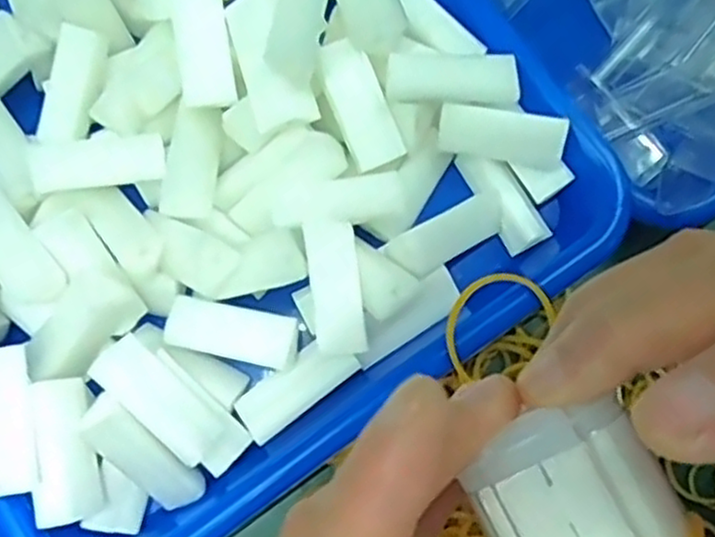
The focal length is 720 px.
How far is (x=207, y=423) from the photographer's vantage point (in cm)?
24.1

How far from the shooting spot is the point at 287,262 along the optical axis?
23.9cm

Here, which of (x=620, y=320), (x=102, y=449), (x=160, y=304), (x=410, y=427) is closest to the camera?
(x=410, y=427)

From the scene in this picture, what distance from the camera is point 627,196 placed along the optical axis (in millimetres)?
265

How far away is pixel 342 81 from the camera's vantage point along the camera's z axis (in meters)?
0.25

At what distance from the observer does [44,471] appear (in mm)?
229

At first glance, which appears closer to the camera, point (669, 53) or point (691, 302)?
point (691, 302)

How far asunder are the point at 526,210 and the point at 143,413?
155mm

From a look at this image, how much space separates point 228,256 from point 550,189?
4.84 inches

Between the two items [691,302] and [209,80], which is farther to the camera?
[209,80]

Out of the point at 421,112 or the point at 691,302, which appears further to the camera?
the point at 421,112

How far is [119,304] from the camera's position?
0.24m

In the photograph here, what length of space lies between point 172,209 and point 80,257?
1.39 inches

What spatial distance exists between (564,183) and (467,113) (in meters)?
0.05

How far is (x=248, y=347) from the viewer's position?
0.25 meters

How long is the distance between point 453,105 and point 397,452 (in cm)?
17.7

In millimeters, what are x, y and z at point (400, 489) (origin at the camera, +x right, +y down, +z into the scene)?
(6, 33, 106)

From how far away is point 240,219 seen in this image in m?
0.27

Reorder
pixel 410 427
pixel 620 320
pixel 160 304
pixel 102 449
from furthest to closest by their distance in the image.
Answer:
pixel 160 304 → pixel 102 449 → pixel 620 320 → pixel 410 427

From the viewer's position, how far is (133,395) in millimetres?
231

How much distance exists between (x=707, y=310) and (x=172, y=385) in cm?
17.1

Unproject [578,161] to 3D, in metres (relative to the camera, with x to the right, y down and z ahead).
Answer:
(0.083, -0.040, 0.271)

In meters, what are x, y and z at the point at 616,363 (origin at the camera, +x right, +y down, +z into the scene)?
(0.047, 0.017, 0.131)
